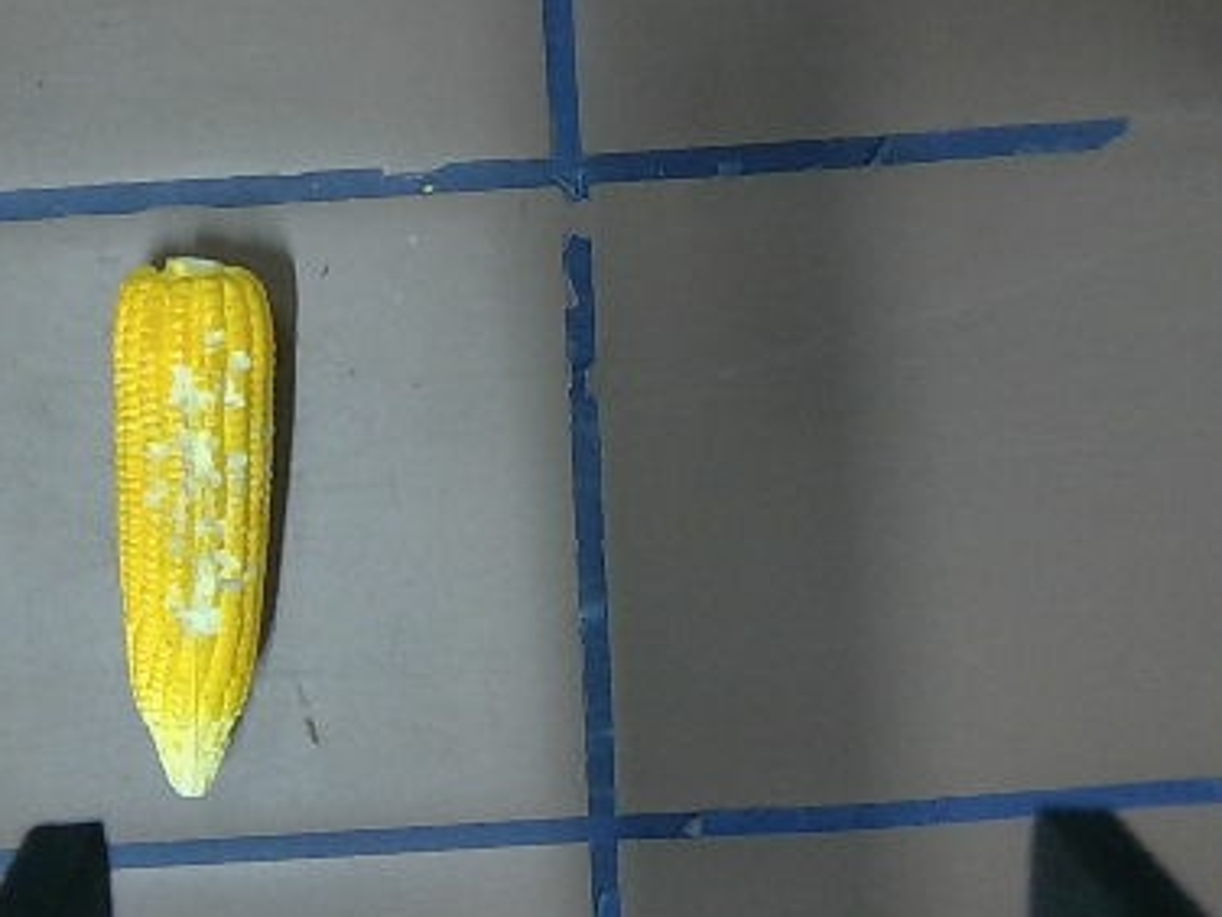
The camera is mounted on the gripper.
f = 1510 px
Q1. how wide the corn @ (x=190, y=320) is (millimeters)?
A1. 48 mm

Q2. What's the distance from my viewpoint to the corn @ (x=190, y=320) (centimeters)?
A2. 46.8 cm

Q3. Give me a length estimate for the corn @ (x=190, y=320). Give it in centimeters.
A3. 18.3 cm

